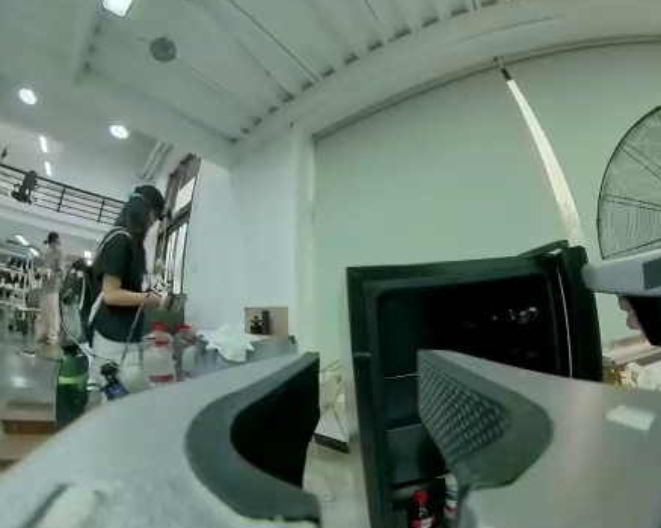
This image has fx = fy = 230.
lens-to-point at column 331, row 233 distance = 1.79 meters
depth to the point at column 193, row 237 = 3.07 meters
the point at column 230, row 303 distance from viewpoint = 2.23 meters
range to the point at column 550, row 115 = 0.84 meters
